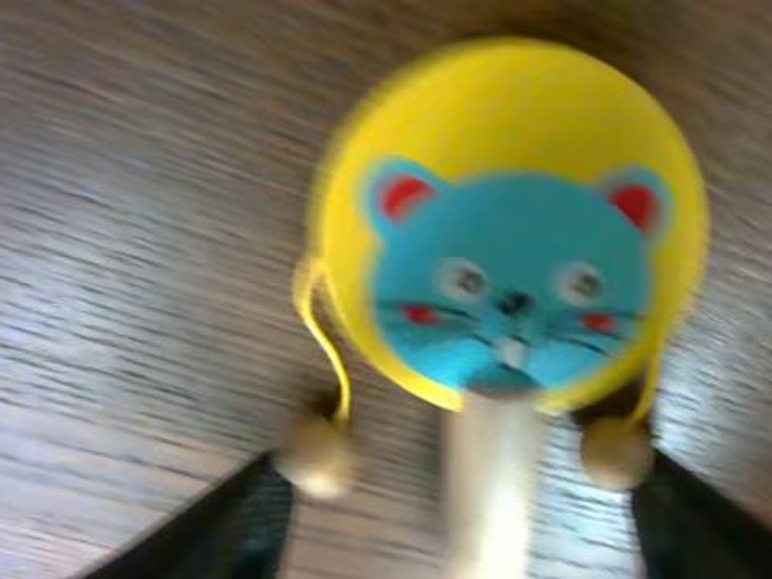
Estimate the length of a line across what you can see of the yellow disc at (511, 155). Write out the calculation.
Physical size ≈ 4.0 cm
Endpoints: (504, 359), (515, 39)
Size in pixels = √((515 − 504)² + (359 − 39)²) = 320 px
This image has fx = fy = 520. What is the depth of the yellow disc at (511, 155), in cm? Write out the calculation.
Distance = focal length × physical size / size in pixels = 520 × 4.0 / 320 = 6.5 cm
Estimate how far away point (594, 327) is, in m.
0.07
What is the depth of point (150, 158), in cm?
7.6
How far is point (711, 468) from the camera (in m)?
0.10
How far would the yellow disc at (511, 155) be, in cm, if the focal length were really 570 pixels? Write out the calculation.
Distance = focal length × physical size / size in pixels = 570 × 4.0 / 320 = 7.1 cm
